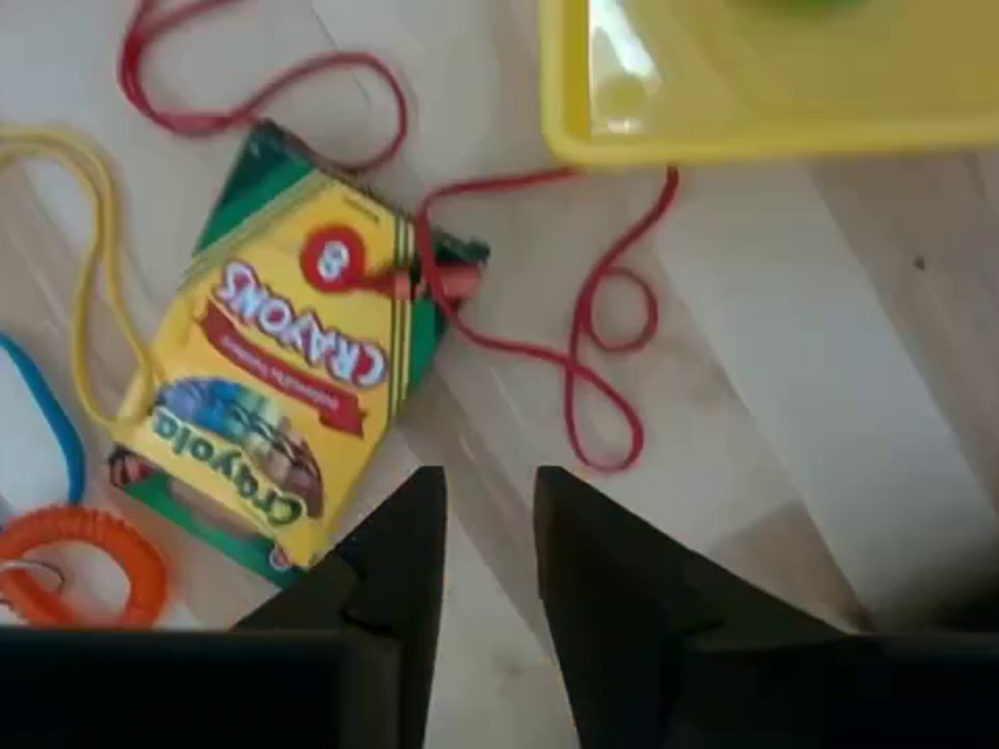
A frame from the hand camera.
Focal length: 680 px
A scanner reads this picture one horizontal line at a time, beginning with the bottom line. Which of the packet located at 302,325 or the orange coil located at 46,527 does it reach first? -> the orange coil
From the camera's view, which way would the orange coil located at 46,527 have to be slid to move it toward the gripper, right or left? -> right
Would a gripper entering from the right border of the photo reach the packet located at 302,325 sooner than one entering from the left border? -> no
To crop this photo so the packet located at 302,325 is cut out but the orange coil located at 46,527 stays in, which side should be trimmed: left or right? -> right
